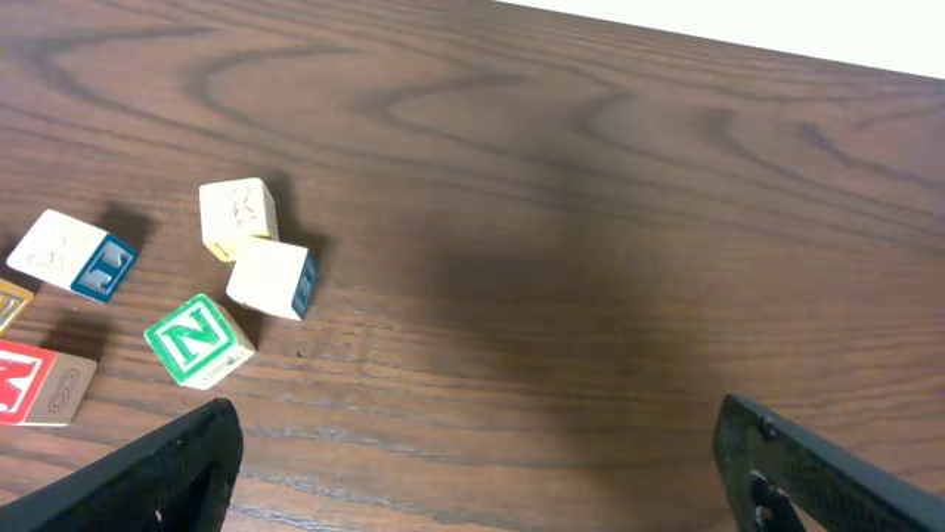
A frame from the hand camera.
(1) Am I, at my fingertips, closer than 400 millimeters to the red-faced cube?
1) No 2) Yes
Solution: 2)
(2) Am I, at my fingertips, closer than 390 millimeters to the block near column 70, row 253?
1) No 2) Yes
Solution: 2)
